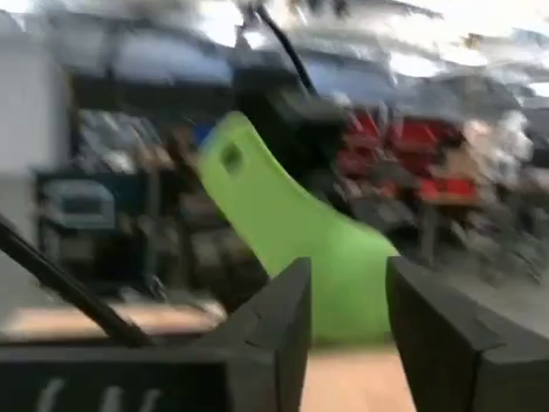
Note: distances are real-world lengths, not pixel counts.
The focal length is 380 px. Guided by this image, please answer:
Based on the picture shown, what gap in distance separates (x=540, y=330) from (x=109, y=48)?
16.249 ft

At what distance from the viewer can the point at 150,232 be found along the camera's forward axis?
8.679 feet

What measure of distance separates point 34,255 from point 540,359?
587mm

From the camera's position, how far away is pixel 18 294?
2528mm

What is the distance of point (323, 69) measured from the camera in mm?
4523

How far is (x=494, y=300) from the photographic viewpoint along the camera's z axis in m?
2.855

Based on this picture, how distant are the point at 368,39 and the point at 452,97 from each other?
1.243 m

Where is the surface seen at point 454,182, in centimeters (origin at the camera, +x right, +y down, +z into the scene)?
(170.8, -22.8, 342.7)

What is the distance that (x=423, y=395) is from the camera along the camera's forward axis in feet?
0.250

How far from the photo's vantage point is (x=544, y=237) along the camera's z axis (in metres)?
3.391

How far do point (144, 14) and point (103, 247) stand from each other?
9.812 ft

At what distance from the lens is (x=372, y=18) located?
172.56 inches

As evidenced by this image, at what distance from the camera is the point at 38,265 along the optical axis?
0.520m

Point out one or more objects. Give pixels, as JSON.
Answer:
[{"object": "cup", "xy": [287, 229]}]

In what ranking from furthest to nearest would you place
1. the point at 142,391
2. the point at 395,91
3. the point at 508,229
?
the point at 395,91
the point at 508,229
the point at 142,391

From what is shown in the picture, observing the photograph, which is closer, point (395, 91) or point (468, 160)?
point (468, 160)

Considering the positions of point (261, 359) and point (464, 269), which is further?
point (464, 269)

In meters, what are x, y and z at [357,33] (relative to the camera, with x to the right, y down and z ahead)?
(0.993, -2.055, 4.417)
